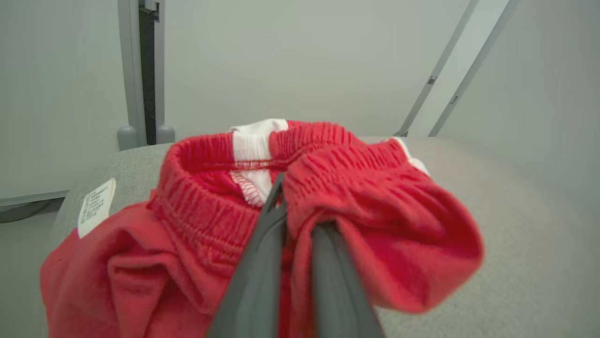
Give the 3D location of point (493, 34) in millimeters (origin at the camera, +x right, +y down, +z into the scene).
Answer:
(720, -488, 797)

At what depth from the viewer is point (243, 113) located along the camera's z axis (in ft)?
2.091

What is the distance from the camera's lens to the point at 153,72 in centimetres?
47.4

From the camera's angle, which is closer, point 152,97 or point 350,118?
point 152,97

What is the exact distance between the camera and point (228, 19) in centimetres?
48.3

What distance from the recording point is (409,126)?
1152mm

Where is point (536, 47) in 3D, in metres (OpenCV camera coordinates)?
(0.780, -0.393, 0.690)

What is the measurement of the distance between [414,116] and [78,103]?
4.021ft

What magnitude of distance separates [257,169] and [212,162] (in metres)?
0.022

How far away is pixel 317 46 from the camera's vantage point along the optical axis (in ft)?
2.060

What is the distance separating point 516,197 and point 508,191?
0.019 meters

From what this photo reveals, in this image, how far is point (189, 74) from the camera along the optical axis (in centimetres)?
51.0

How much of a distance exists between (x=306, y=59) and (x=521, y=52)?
0.747m

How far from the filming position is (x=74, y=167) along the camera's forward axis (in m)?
0.493

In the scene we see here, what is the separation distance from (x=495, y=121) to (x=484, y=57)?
0.249 meters

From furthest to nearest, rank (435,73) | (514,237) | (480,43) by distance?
(435,73), (480,43), (514,237)

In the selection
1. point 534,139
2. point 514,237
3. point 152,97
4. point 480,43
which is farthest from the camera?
point 480,43

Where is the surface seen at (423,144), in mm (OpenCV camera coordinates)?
(299, -56, 538)

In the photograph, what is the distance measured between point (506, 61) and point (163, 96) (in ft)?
3.601

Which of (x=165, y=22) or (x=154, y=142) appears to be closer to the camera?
(x=165, y=22)

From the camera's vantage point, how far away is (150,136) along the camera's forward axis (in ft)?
1.817

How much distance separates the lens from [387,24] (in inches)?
27.59
